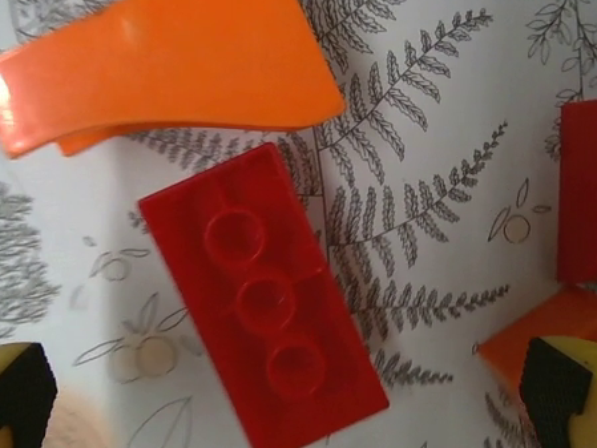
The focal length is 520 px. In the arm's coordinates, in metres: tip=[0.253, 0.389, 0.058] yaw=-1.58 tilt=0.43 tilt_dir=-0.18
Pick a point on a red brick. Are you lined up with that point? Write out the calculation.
Red brick: at (263, 302)
Spot straight below the gripper: (282, 332)
Error right in the picture ≈ -0.004 m
Error up in the picture ≈ 0.006 m
Picture right, in the arm's axes = (cos(yaw), sin(yaw)) = (cos(-1.58), sin(-1.58)) = (-0.009, -1.000)
Picture up, in the arm's axes = (-sin(yaw), cos(yaw)) = (1.000, -0.009)
Move = error right * picture right + error up * picture up = -0.004 * (-0.009, -1.000) + 0.006 * (1.000, -0.009) = (0.006, 0.004) m
Goal = tip + move = (0.253, 0.389) + (0.006, 0.004) = (0.259, 0.393) m
Distance to move = sqrt(0.006^2 + 0.004^2) = 0.007 m
Lined up (within 0.02 m)? 0.007 < 0.02, so yes
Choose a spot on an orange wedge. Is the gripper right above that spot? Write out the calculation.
Orange wedge: at (165, 63)
Spot straight below the gripper: (282, 332)
Error right in the picture ≈ -0.022 m
Error up in the picture ≈ 0.056 m
Picture right, in the arm's axes = (cos(yaw), sin(yaw)) = (cos(-1.58), sin(-1.58)) = (-0.009, -1.000)
Picture up, in the arm's axes = (-sin(yaw), cos(yaw)) = (1.000, -0.009)
Move = error right * picture right + error up * picture up = -0.022 * (-0.009, -1.000) + 0.056 * (1.000, -0.009) = (0.056, 0.021) m
Goal = tip + move = (0.253, 0.389) + (0.056, 0.021) = (0.309, 0.410) m
Distance to move = sqrt(0.056^2 + 0.021^2) = 0.060 m
Lined up (within 0.02 m)? 0.060 >= 0.02, so no
